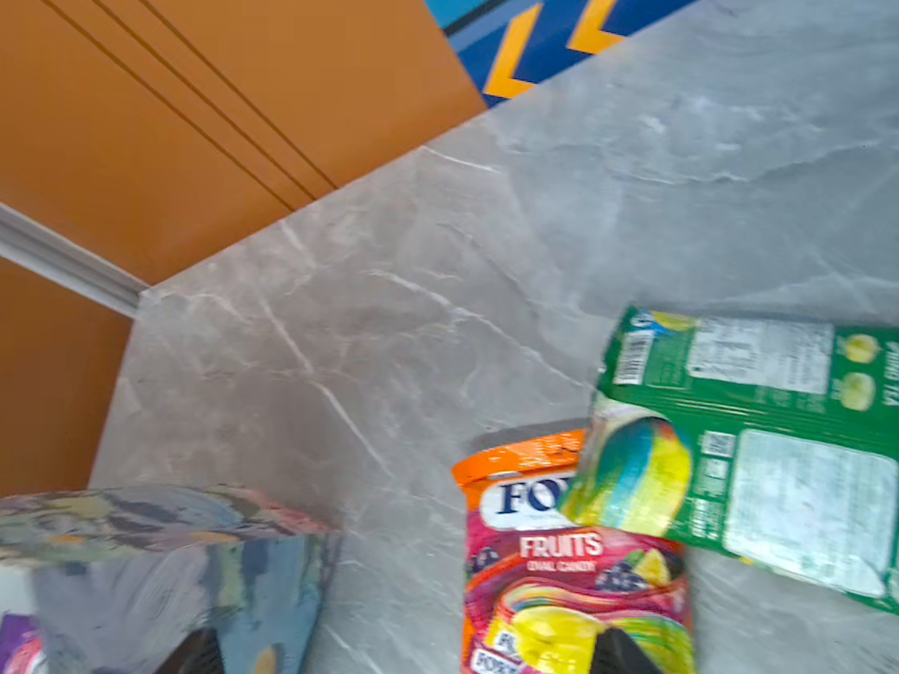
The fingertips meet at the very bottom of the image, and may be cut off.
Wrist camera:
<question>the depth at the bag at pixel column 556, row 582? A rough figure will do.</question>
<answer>~29 centimetres</answer>
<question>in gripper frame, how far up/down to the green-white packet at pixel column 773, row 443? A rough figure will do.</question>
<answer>Down: 6 centimetres</answer>
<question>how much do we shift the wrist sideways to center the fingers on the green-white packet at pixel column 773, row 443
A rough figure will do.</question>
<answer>Right: 17 centimetres</answer>
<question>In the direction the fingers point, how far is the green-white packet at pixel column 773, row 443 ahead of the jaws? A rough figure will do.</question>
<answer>~15 centimetres</answer>
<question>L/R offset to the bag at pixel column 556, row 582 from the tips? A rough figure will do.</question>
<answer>Right: 8 centimetres</answer>
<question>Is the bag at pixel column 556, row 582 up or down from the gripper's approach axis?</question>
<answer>Down</answer>
